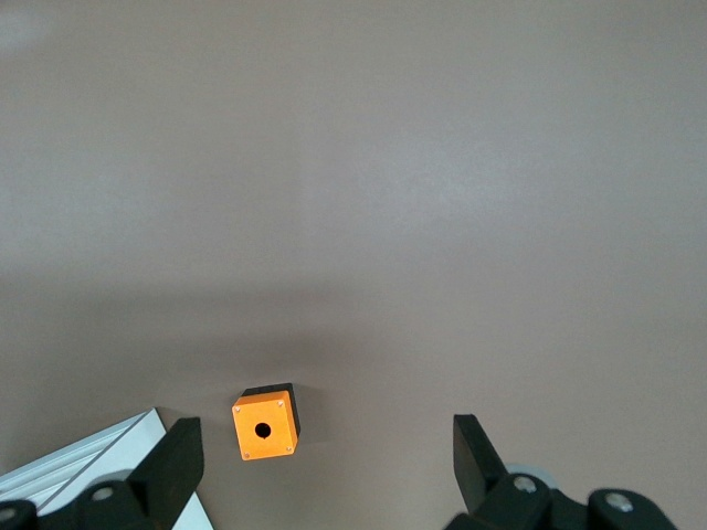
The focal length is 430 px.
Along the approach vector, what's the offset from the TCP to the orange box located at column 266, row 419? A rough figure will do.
about 39 centimeters
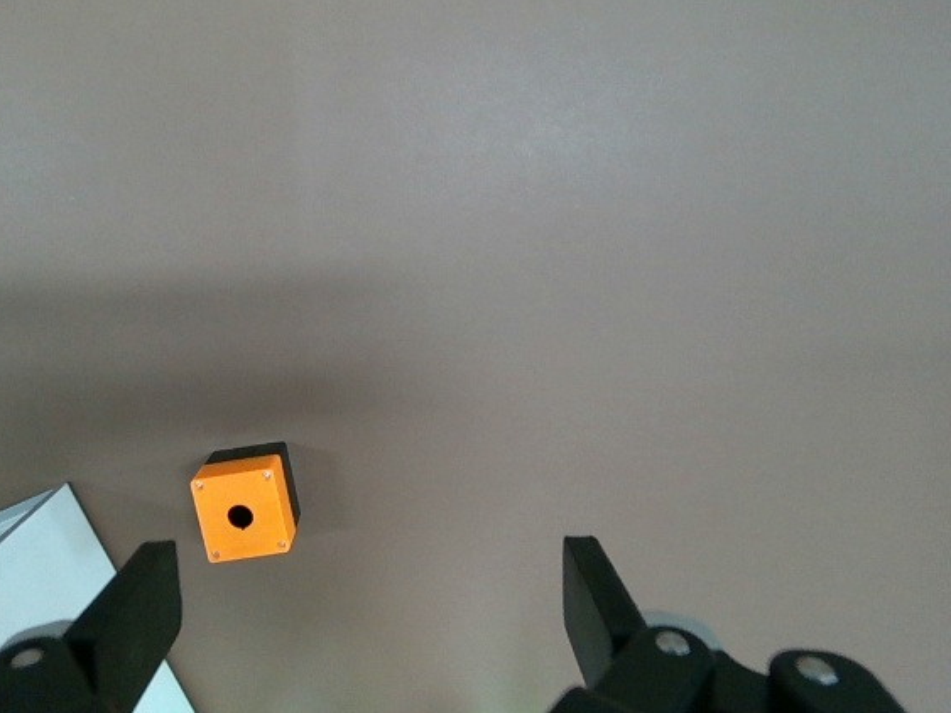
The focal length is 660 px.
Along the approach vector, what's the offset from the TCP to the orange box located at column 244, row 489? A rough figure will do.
about 38 centimeters
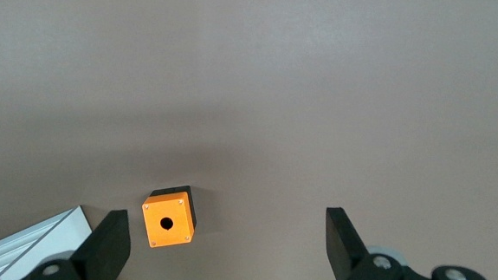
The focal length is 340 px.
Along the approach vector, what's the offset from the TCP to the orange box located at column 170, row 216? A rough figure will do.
about 38 centimeters
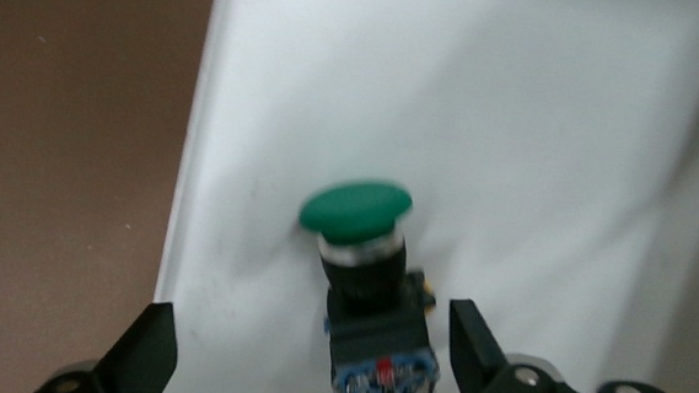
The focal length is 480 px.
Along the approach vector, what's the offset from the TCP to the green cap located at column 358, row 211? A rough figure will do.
about 5 centimeters
